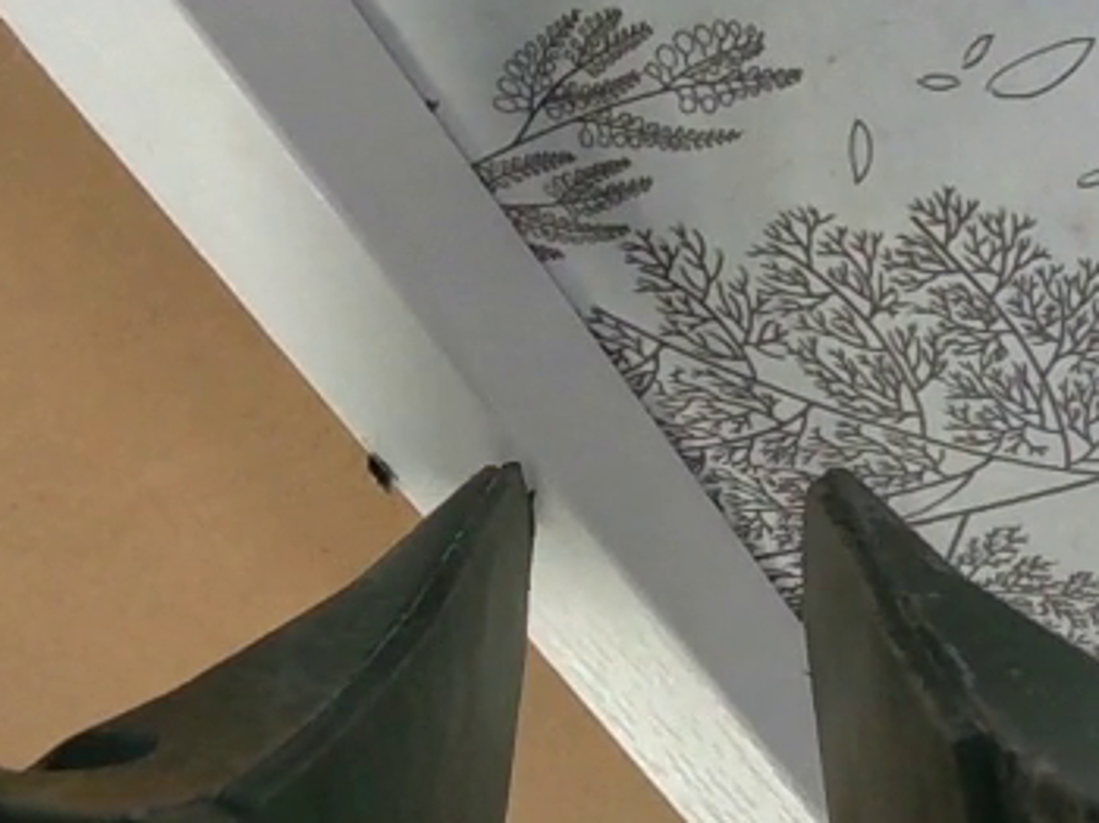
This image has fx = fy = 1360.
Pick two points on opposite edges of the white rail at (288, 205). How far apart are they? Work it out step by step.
Actual span ≈ 2.9 cm
Edge pixels: (215, 268), (416, 97)
Span in the image = √((416 - 215)² + (268 - 97)²) = 264 px
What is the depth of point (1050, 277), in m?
0.154
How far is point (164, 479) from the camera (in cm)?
17.1
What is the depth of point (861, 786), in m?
0.103
